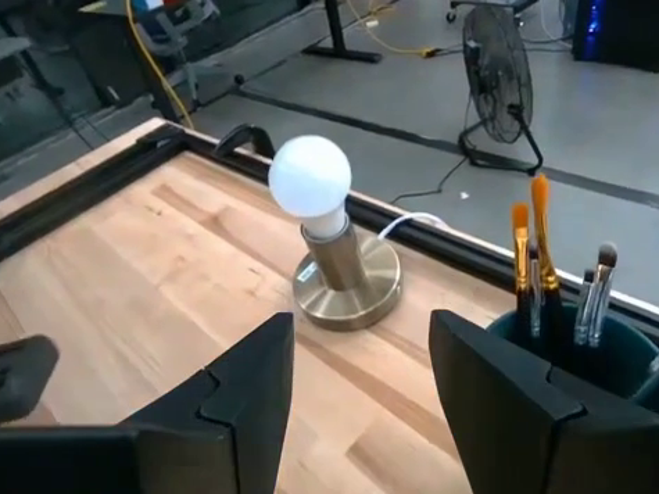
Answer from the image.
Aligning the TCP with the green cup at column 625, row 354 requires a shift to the right.
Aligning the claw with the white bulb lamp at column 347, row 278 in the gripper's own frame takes 1 cm right and 10 cm down.
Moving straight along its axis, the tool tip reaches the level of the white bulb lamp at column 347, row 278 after 24 cm.
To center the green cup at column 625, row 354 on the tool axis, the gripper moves 13 cm right and 6 cm down.
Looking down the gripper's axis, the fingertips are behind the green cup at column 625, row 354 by 8 cm.
